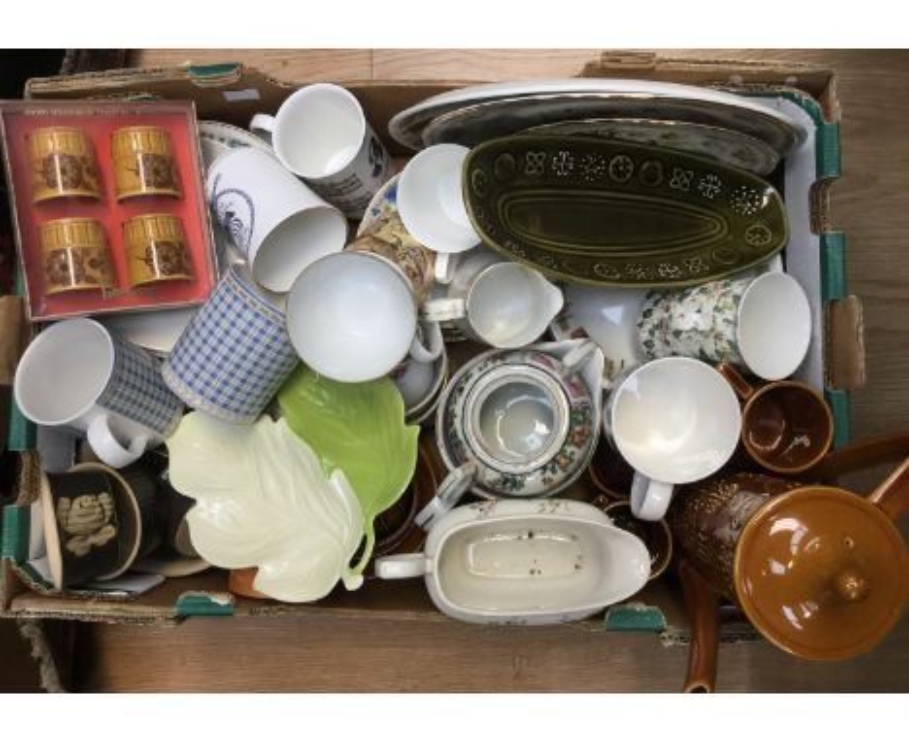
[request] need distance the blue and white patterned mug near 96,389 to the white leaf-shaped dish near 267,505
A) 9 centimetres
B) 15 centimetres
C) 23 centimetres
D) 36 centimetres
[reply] B
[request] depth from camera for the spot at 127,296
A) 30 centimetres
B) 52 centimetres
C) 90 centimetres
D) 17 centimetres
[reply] C
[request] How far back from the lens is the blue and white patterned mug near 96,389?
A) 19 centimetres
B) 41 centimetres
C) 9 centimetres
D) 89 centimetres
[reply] D
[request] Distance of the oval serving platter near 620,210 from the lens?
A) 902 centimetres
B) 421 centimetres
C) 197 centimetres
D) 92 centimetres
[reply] D
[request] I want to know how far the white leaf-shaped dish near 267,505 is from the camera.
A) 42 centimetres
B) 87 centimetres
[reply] B
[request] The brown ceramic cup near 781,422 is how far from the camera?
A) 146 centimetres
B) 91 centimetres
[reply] B
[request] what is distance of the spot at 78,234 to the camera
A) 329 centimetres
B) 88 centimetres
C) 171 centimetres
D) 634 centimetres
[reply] B
